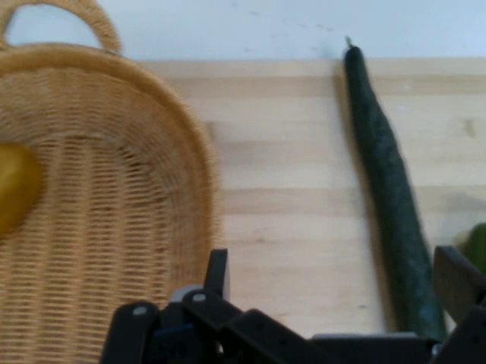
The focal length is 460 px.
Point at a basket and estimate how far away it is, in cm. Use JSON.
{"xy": [115, 227], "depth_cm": 39.1}
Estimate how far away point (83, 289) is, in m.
0.372
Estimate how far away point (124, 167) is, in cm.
41.1
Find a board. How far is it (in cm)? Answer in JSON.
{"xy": [288, 189], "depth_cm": 42.5}
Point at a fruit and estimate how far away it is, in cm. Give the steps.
Location: (15, 189)
Edge pixels: (22, 145), (22, 224)
Size in the image = 224 - 145 = 79 px
Physical size ≈ 6.6 cm
Depth = focal length · physical size / size in the image = 460 · 6.6 / 79 = 38.4 cm
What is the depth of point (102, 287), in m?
0.373
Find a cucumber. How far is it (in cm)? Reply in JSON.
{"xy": [388, 196], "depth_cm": 39.5}
